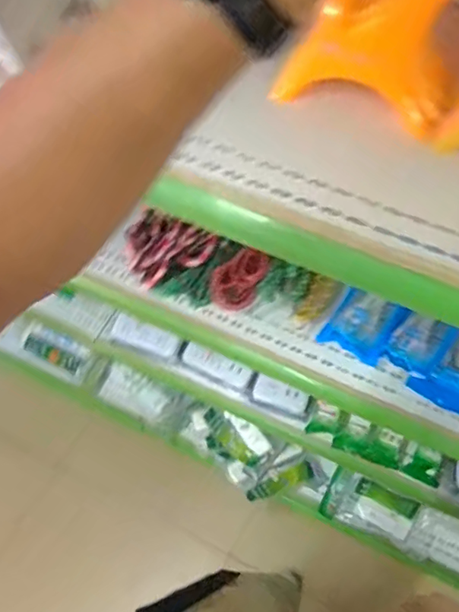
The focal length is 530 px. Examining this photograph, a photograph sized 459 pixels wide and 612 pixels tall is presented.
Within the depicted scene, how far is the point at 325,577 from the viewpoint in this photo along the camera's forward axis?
1330mm

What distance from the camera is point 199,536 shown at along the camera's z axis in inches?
60.05

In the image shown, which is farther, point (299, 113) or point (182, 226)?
point (182, 226)

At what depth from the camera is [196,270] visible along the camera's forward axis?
33.21 inches

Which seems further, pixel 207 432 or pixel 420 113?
pixel 207 432

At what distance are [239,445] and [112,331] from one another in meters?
0.441

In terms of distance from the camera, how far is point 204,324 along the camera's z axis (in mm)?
801

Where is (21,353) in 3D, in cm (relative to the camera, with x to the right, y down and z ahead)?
(-61.0, 15.3, 167.9)

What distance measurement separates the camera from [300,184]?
0.510 metres

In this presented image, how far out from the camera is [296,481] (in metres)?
1.317

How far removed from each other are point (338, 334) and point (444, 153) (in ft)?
0.979

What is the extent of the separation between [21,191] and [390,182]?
1.237 ft

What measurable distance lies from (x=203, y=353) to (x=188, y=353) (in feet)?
0.109

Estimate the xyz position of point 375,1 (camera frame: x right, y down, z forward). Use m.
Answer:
(0.127, -0.254, 0.497)

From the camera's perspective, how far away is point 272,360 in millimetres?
785

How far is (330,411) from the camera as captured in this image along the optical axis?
1.001 meters

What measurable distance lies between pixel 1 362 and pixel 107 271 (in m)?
1.078

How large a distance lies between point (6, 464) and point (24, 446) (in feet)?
0.271

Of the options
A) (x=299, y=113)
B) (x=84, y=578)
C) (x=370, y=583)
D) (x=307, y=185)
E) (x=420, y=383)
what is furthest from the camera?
(x=84, y=578)

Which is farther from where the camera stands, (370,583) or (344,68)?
(370,583)

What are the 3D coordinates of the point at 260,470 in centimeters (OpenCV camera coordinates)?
(7.7, 42.5, 132.3)

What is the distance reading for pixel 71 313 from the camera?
1.374 metres

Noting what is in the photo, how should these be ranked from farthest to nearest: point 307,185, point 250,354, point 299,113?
1. point 250,354
2. point 299,113
3. point 307,185
